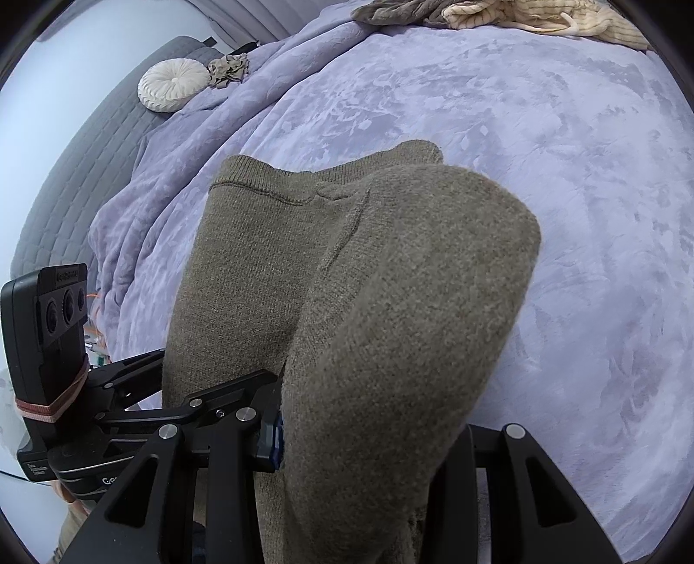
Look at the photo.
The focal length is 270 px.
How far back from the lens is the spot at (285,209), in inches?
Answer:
approx. 6.7 inches
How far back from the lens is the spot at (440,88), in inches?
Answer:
approx. 9.8 inches
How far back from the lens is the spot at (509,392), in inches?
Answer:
approx. 5.2 inches
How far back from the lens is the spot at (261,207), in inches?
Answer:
approx. 6.5 inches
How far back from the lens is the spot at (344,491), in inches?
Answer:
approx. 2.4 inches
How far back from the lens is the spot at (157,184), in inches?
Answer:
approx. 18.4 inches
